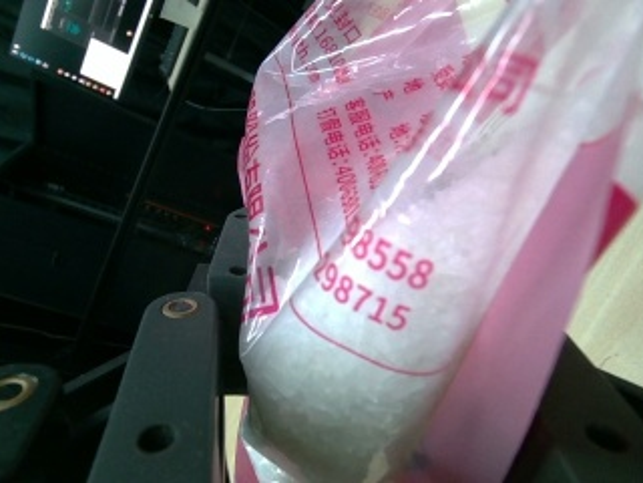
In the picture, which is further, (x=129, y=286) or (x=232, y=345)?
(x=129, y=286)

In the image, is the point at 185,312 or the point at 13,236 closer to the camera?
the point at 185,312

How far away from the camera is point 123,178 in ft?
5.943

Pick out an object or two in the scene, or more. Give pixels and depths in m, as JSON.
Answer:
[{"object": "bag", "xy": [433, 250], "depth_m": 0.058}]

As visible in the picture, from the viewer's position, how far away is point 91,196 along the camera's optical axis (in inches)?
70.46

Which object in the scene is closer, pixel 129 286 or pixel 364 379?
pixel 364 379

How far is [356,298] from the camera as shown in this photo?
0.062 m

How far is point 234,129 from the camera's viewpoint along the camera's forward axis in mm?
1917

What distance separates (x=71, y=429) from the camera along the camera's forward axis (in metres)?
0.060

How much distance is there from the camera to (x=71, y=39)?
1452mm

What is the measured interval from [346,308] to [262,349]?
18mm

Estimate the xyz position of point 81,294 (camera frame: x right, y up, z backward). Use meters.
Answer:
(-0.953, -0.212, -1.660)

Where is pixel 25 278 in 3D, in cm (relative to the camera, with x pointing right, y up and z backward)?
(-113.4, -14.3, -158.3)

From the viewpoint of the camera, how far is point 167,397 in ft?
0.184

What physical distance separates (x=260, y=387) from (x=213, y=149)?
1639 mm

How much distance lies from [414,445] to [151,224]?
204.7 cm

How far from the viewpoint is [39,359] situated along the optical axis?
50.16 inches

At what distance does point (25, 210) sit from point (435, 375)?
1820 millimetres
